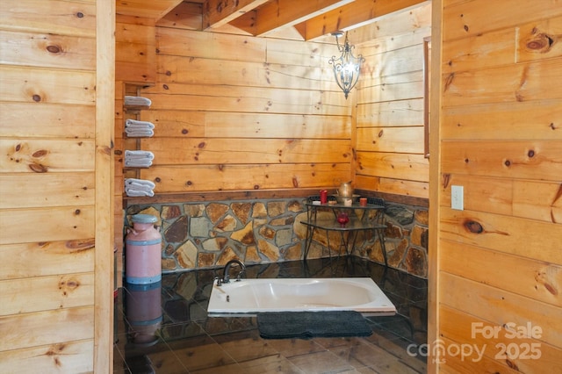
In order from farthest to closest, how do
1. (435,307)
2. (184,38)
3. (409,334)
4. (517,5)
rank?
(184,38)
(409,334)
(435,307)
(517,5)

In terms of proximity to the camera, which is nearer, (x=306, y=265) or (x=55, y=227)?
(x=55, y=227)

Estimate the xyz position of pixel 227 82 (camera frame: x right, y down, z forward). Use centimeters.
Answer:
(-53, -105, 536)

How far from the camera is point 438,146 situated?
7.89 feet

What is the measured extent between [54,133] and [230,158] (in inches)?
131

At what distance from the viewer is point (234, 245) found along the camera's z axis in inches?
216

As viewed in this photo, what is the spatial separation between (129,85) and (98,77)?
2.83 meters

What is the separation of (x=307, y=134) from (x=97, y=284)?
3850 millimetres

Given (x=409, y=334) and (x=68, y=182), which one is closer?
(x=68, y=182)

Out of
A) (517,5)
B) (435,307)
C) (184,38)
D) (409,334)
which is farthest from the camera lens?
(184,38)

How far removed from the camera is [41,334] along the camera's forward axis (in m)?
2.16

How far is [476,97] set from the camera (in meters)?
2.22

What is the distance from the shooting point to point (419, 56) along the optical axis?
503 cm

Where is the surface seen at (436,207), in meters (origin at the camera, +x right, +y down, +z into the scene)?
(0.71, 0.09, 2.44)

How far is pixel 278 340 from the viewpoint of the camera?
344 centimetres

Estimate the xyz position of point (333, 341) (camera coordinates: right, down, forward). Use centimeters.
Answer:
(33, 98, 343)

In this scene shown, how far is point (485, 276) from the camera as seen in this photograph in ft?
7.23

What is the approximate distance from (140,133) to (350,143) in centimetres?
239

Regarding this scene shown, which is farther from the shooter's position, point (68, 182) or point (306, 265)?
point (306, 265)

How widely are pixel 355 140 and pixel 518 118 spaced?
3994mm

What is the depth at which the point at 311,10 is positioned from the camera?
14.6 ft

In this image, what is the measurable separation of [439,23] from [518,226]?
95cm

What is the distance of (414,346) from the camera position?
3381 millimetres
